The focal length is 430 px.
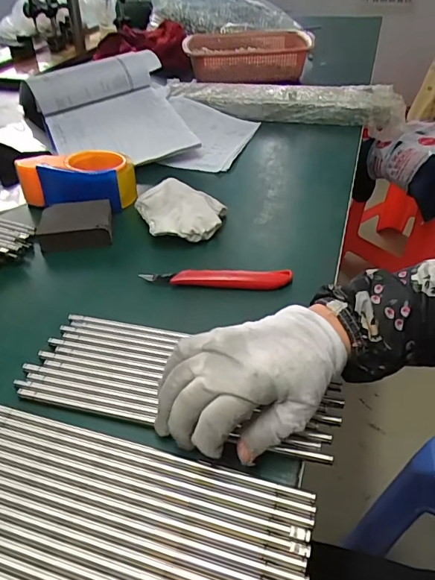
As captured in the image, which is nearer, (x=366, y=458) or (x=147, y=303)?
(x=147, y=303)

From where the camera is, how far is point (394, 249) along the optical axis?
1.795 metres

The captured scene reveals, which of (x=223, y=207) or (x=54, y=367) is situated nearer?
(x=54, y=367)

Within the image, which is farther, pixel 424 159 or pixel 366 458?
pixel 424 159

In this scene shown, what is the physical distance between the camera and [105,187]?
21.41 inches

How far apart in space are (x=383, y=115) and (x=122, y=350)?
625 millimetres

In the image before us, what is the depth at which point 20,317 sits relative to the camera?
0.427 m

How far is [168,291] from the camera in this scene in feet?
1.467

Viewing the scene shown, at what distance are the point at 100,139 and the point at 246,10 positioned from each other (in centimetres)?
76.4

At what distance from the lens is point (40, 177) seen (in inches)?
21.75

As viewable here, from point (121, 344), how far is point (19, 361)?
8.6 centimetres

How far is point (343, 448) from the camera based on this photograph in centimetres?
101.9

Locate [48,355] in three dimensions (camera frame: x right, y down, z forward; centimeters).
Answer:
(-14.7, 5.7, 37.8)

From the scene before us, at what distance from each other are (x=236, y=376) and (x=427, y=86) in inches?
78.82

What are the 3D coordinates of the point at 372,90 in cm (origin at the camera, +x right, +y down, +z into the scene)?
(27.0, -34.9, 76.0)

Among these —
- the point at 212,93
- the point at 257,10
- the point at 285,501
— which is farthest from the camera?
the point at 257,10

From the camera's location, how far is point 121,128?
2.345 ft

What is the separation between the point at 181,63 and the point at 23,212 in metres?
0.583

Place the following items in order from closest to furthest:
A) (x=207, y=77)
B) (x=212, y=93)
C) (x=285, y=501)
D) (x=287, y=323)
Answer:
(x=285, y=501)
(x=287, y=323)
(x=212, y=93)
(x=207, y=77)

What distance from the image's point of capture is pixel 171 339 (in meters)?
0.386

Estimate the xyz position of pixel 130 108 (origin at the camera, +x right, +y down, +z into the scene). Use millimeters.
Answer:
(-152, -318, 762)

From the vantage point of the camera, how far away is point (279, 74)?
0.940 m

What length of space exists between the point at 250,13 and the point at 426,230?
35.86 inches
